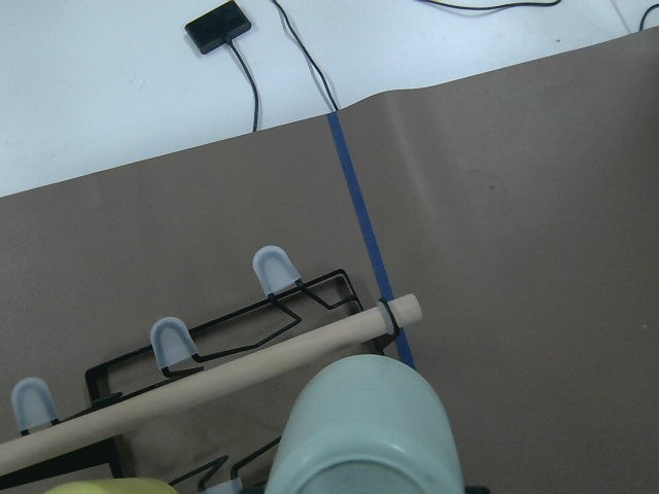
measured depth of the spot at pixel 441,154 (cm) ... 44.3
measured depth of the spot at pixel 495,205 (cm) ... 42.8
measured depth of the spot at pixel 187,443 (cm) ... 38.1
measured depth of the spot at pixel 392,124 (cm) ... 45.1
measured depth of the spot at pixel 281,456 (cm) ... 14.9
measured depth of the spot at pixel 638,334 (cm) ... 39.2
